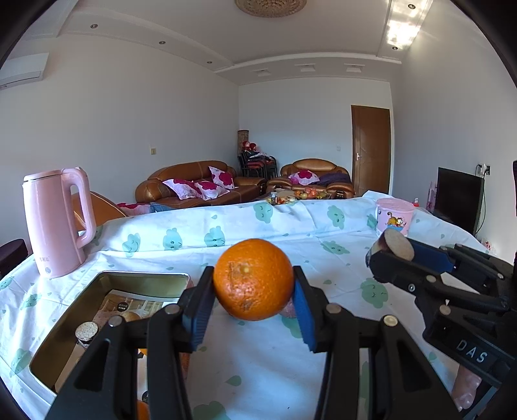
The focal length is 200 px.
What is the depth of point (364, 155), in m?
3.542
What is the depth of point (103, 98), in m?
1.507
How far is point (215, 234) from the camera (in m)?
0.408
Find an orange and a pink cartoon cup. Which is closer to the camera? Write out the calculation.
Orange: at (254, 279), depth ≈ 9.4 cm
Pink cartoon cup: at (394, 212), depth ≈ 35.0 cm
Compare the depths: 9.4 < 35.0
Closer: orange
